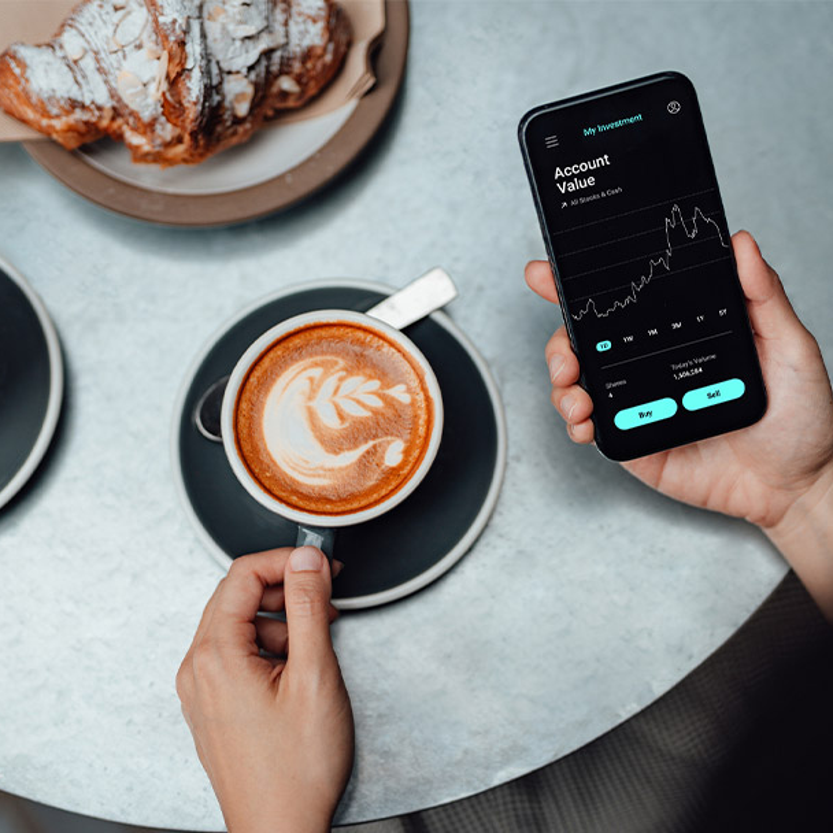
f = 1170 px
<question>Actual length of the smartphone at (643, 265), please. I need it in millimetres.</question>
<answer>148 mm</answer>
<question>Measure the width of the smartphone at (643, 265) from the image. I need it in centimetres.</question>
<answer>7.2 cm</answer>
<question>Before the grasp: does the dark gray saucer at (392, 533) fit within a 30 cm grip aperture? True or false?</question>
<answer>true</answer>
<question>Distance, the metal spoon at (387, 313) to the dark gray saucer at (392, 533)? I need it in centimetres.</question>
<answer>9.7 cm</answer>
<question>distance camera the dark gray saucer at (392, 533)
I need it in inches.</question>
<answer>20.1 in</answer>
